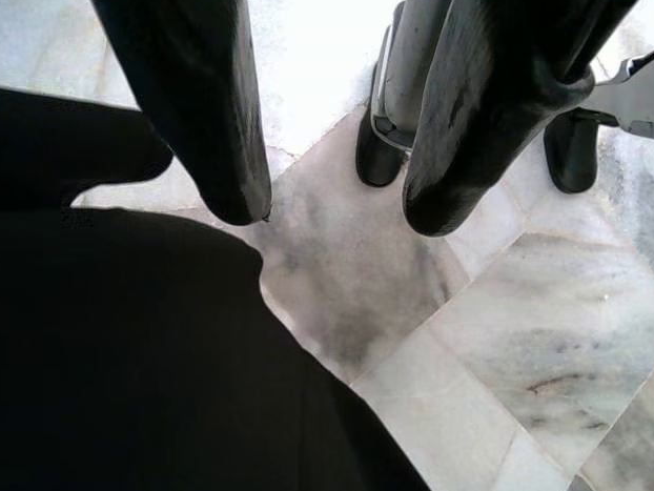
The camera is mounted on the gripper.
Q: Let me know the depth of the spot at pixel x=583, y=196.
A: Depth: 0.635 m.
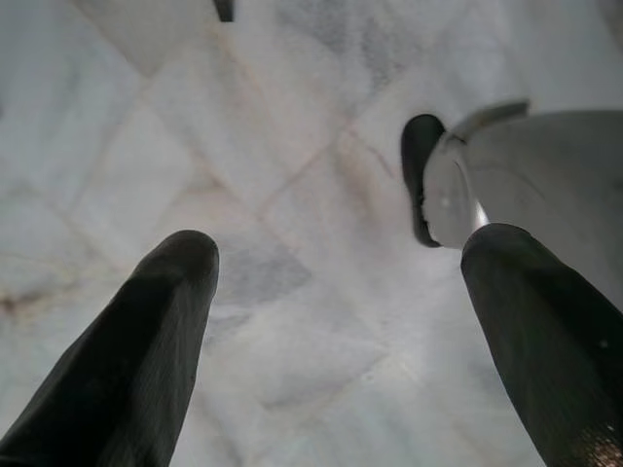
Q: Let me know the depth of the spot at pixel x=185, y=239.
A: Depth: 0.095 m.
